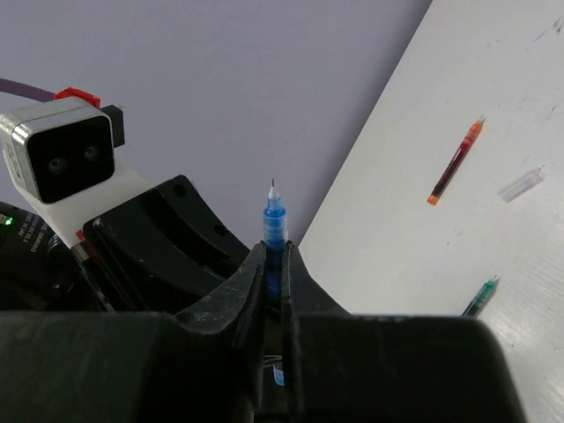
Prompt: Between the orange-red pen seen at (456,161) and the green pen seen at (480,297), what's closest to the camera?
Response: The green pen is the nearer one.

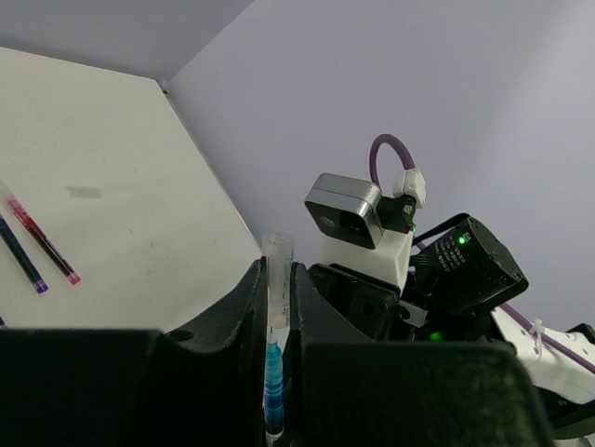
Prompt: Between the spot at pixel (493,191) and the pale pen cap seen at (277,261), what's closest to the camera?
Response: The pale pen cap seen at (277,261) is the nearer one.

